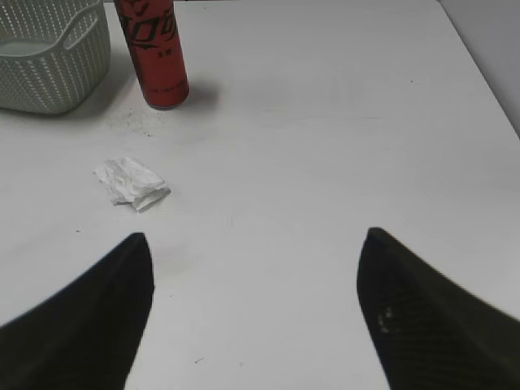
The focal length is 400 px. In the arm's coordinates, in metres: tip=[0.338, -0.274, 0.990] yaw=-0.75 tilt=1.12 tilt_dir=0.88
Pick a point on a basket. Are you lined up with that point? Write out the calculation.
Basket: pixel (49, 57)
Where the gripper would land if lowered vertically: below the picture
Error right in the picture ~ -0.207 m
Error up in the picture ~ 0.282 m
Picture right, in the arm's axes = (cos(yaw), sin(yaw)) = (cos(-0.75), sin(-0.75)) = (0.732, -0.682)
Picture up, in the arm's axes = (-sin(yaw), cos(yaw)) = (0.682, 0.732)
Move = error right * picture right + error up * picture up = -0.207 * (0.732, -0.682) + 0.282 * (0.682, 0.732) = (0.041, 0.348) m
New position = tip + move = (0.338, -0.274) + (0.041, 0.348) = (0.379, 0.074) m
Distance to move = sqrt(0.041**2 + 0.348**2) = 0.350 m
Lined up (within 0.02 m)? 0.350 >= 0.02, so no
